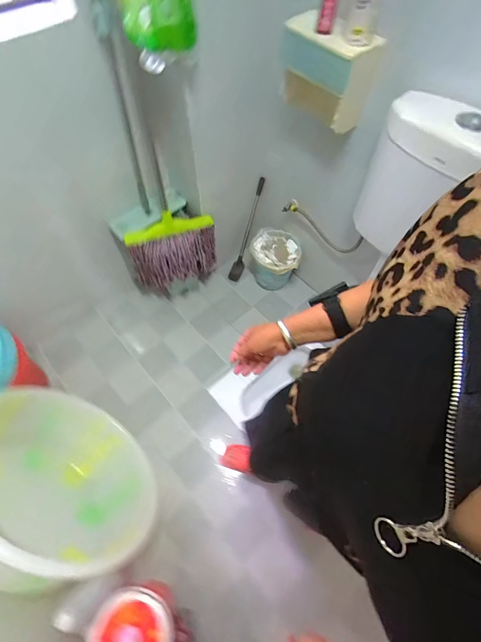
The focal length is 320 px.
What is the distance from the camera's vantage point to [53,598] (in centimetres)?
86.3

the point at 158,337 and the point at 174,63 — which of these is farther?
the point at 158,337

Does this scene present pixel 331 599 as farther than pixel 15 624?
Yes

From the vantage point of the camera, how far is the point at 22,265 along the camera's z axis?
135.8 cm

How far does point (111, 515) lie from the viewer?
46.48 inches

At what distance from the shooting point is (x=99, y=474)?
4.040 feet

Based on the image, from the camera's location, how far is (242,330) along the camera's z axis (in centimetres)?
163.0

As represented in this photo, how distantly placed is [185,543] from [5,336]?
100.5 cm

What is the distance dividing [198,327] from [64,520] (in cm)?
92.7

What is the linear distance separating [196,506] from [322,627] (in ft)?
1.83

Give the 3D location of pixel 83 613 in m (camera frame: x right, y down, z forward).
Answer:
(-0.451, 0.839, 0.906)

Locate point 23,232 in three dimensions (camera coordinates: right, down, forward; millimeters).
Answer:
(-909, -368, 1320)

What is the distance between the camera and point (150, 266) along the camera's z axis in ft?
4.55

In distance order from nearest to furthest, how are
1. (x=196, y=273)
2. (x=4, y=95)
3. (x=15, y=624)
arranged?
(x=15, y=624), (x=4, y=95), (x=196, y=273)

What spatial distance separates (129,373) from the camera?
152.5 cm

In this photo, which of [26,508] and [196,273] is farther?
[196,273]

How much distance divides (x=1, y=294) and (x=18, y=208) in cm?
36.2

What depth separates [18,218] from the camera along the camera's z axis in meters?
1.28

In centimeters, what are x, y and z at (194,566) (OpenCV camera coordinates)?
(-16.6, 88.1, 113.3)

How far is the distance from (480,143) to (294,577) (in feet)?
4.62

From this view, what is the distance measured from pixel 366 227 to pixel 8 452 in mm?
1454

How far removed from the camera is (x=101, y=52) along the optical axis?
937 mm

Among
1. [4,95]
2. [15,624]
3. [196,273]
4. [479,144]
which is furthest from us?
[196,273]
